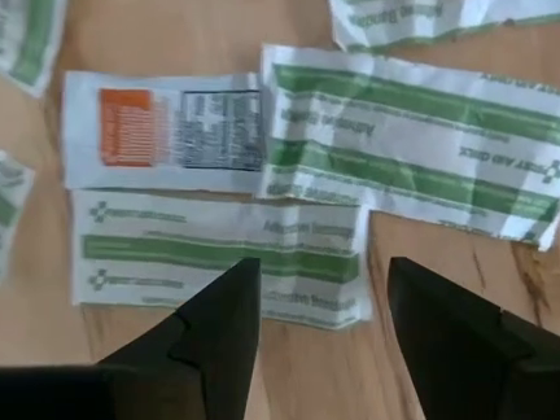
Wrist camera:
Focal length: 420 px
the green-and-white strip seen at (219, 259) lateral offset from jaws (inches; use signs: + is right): -1.2
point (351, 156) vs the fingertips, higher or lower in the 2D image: higher
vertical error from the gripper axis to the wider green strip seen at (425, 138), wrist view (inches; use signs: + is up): 1.3
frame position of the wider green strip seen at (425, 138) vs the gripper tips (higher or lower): higher
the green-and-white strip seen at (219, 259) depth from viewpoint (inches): 4.6
